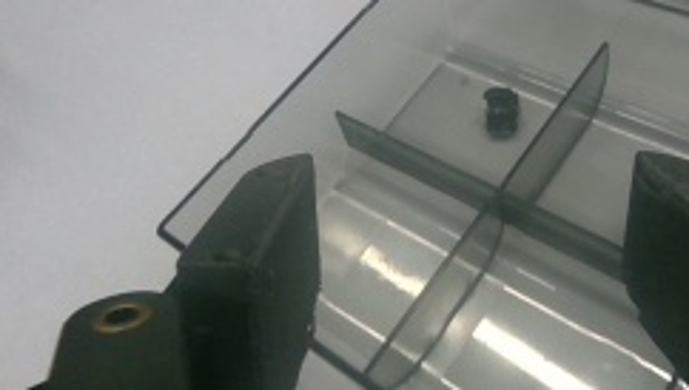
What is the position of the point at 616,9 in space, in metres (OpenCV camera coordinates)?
(0.076, -0.052, 0.165)

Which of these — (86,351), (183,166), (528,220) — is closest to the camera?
(86,351)

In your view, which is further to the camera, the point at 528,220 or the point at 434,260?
the point at 434,260

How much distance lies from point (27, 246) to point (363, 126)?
5.28 inches

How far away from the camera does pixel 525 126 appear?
196 mm

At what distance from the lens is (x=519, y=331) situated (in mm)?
161

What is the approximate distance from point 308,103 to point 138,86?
11.6cm

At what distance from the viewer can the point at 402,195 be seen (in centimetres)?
19.4

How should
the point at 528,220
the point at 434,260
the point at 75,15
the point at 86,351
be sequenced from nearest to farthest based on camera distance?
the point at 86,351 → the point at 528,220 → the point at 434,260 → the point at 75,15

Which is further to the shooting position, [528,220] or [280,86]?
[280,86]

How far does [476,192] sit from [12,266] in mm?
167

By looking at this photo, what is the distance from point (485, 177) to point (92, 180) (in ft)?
0.482

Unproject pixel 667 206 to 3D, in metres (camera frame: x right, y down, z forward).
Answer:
(0.047, 0.002, 0.085)

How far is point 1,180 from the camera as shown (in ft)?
0.855

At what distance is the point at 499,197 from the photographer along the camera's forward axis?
0.159m

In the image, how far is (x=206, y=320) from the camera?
2.95 inches

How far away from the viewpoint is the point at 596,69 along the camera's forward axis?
17.3cm

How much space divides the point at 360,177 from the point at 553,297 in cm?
7.3

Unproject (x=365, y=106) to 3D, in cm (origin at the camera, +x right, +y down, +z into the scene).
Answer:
(0.7, -2.8, 20.2)

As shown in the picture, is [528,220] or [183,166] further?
[183,166]

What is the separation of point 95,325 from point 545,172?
137mm

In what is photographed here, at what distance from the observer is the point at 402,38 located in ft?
0.661

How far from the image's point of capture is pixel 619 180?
17.5cm
